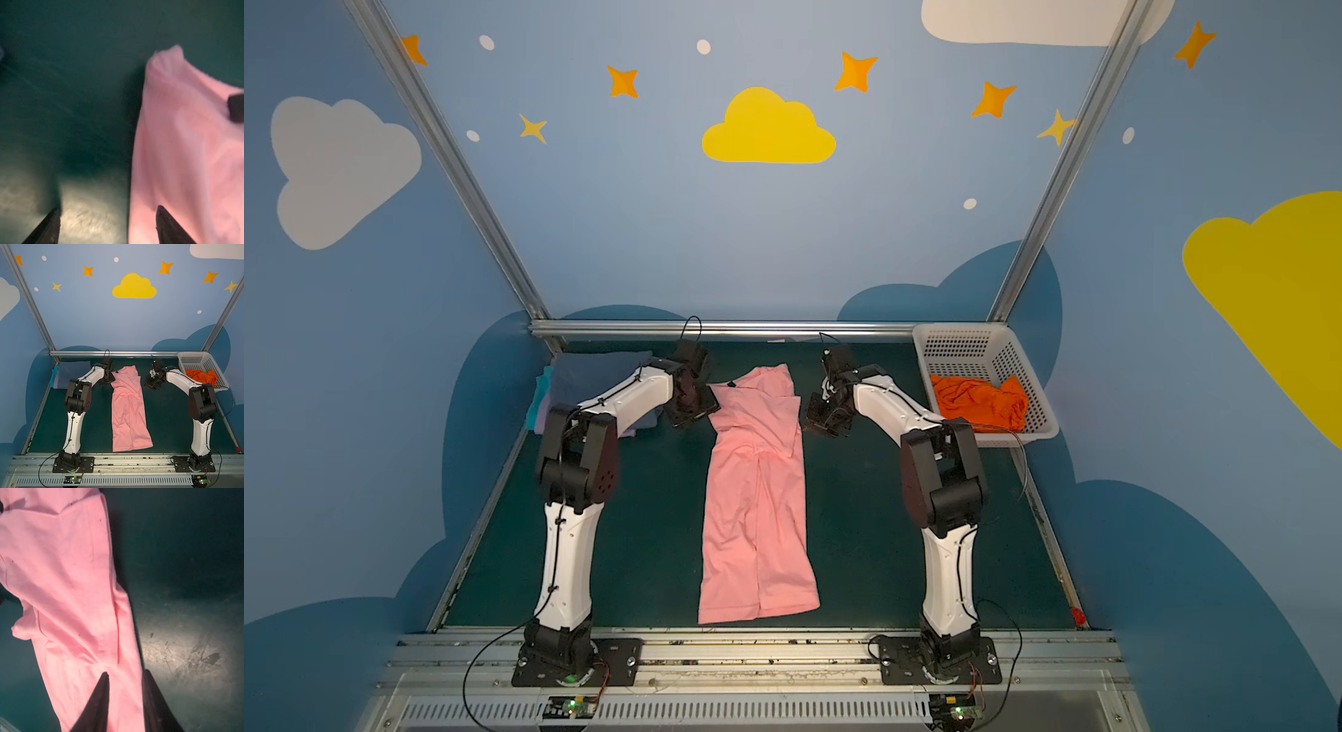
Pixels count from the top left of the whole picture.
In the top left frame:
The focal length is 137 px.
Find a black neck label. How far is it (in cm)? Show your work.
Position in the image: (240, 108)
Edges: (237, 94), (241, 123)
Size in pixels = √((241 - 237)² + (123 - 94)²) = 29 px
Physical size ≈ 2.3 cm
Distance from the camera = focal length · physical size / size in pixels = 137 · 2.3 / 29 = 10.9 cm
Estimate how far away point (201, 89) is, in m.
0.10
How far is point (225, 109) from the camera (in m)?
0.11
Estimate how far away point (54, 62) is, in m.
0.08
